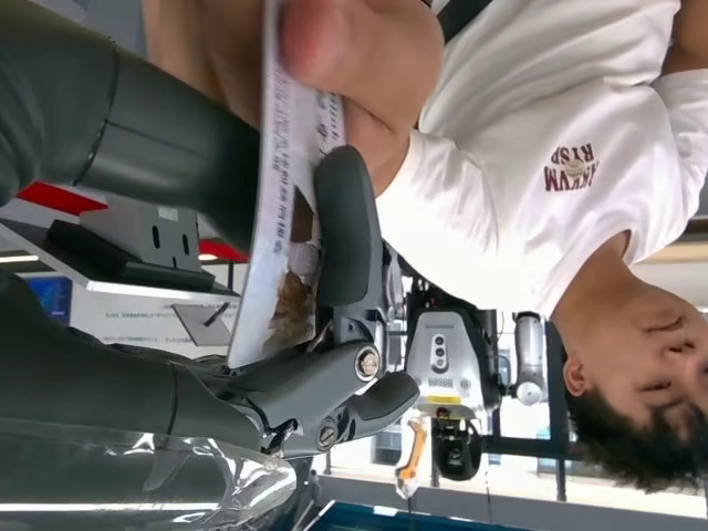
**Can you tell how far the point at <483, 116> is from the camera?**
25.7 in

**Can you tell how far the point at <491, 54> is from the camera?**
25.9 in

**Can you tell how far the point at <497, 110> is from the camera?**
25.5 in

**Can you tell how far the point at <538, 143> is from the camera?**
24.4 in

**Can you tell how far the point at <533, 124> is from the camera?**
24.7 in

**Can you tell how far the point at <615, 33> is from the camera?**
25.1 in

